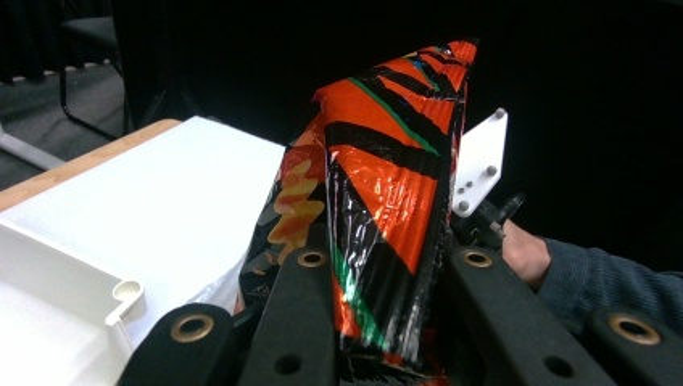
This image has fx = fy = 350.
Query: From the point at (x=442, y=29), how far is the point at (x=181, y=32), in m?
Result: 0.998 m
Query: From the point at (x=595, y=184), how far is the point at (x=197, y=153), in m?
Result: 1.080 m
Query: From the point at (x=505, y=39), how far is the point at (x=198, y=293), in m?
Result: 1.001 m
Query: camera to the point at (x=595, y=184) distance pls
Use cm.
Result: 101.8 cm
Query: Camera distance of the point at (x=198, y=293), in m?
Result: 0.341 m
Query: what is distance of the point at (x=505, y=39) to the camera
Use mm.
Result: 958 mm
